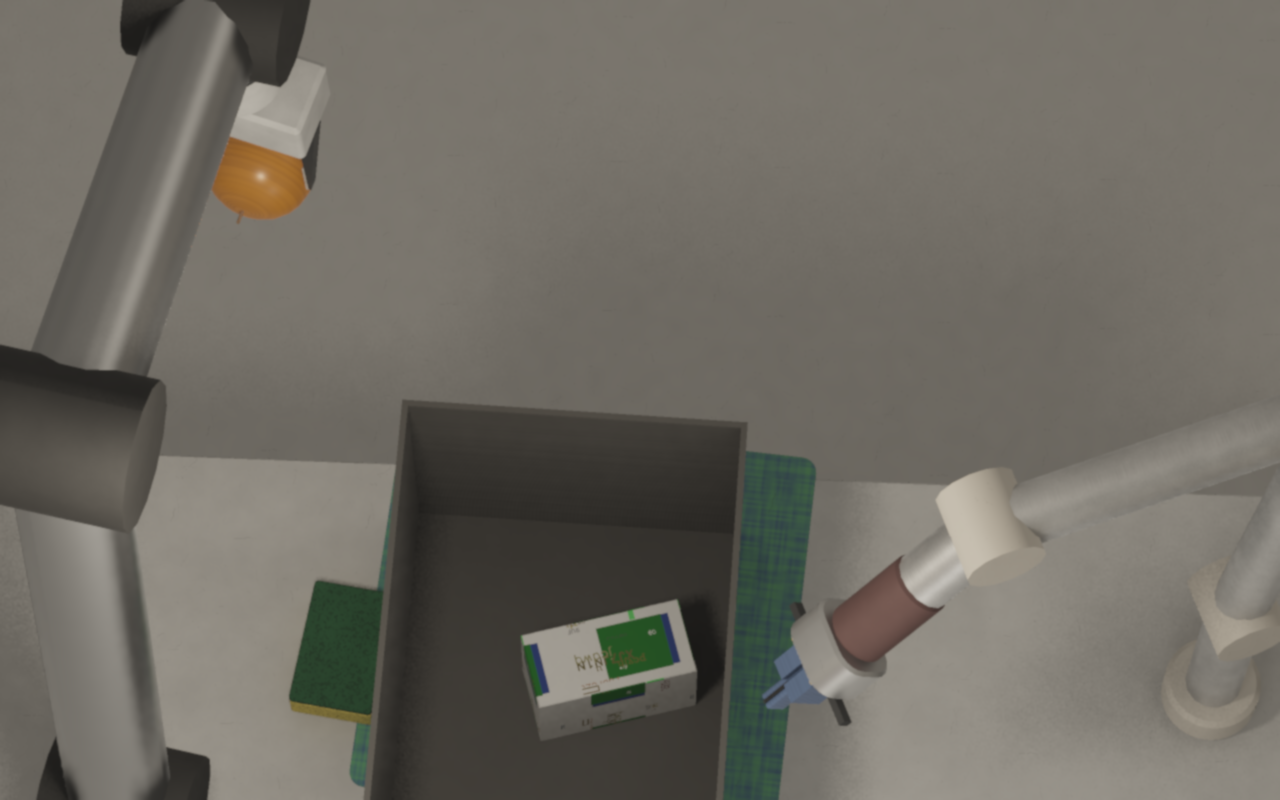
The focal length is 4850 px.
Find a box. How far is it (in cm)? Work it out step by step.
Location: (609, 670)
Endpoints: (528, 689), (691, 650)
Span in pixels = √((691 - 528)² + (689 - 650)²) = 168 px
True span ≈ 12.9 cm
Depth = focal length × true span / span in pixels = 4850 × 12.9 / 168 = 372.4 cm
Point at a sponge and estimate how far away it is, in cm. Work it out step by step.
Location: (338, 653)
Endpoints: (328, 717), (351, 586)
Span in pixels = √((351 - 328)² + (717 - 586)²) = 133 px
True span ≈ 10.6 cm
Depth = focal length × true span / span in pixels = 4850 × 10.6 / 133 = 386.5 cm
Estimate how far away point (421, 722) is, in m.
3.77
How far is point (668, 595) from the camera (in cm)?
381.3
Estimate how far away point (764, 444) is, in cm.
460.9
